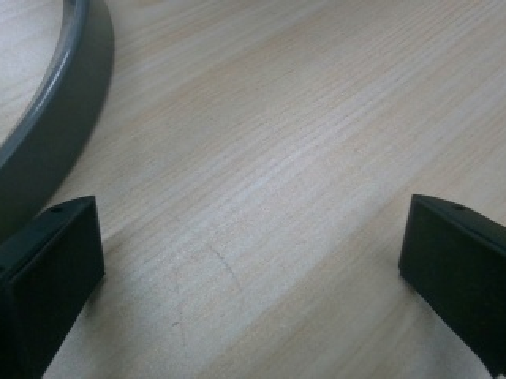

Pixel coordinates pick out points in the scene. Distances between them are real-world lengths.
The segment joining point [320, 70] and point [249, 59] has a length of 0.029 m.
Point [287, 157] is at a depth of 0.121 m.
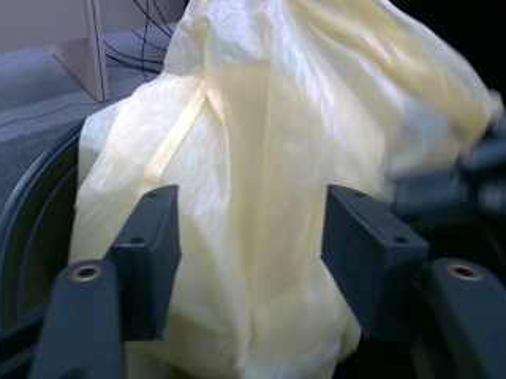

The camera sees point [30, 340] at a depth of 0.068 m.
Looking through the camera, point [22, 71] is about 1.683 m away.
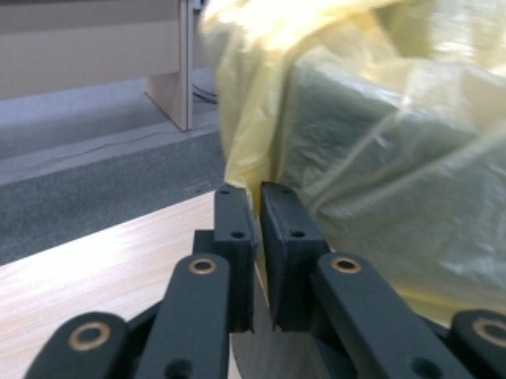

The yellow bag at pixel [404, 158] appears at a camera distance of 0.102 m.
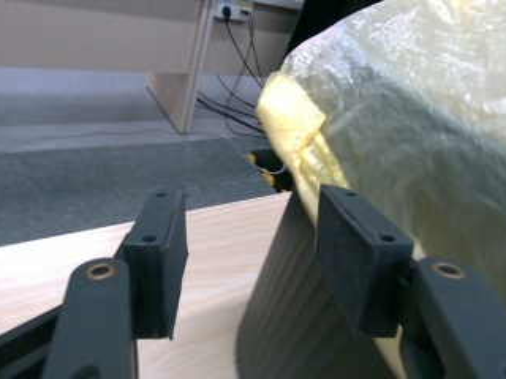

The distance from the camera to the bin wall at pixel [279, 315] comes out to 0.239 m.
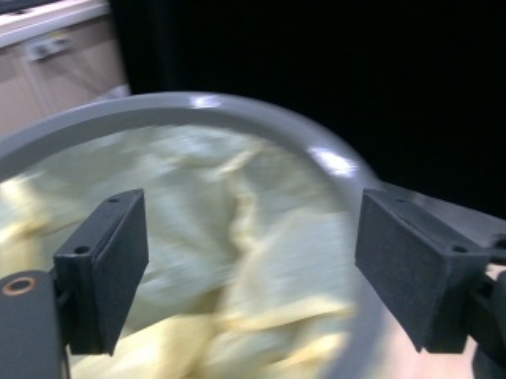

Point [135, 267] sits 0.088 m from the camera.
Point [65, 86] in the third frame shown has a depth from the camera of 1.332 m.
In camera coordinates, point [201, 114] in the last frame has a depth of 0.262 m.
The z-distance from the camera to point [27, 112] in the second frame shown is 1.480 m.
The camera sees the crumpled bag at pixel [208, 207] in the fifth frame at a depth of 0.260 m.
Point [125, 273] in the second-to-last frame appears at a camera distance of 0.068 m.
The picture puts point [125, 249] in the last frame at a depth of 0.081 m.
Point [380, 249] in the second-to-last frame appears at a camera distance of 0.072 m.
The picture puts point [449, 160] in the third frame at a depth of 0.101 m.
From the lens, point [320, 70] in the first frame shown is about 0.142 m away.
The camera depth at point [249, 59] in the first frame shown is 0.142 m.
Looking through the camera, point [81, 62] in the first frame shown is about 0.110 m away.
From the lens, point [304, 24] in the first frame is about 0.155 m away.
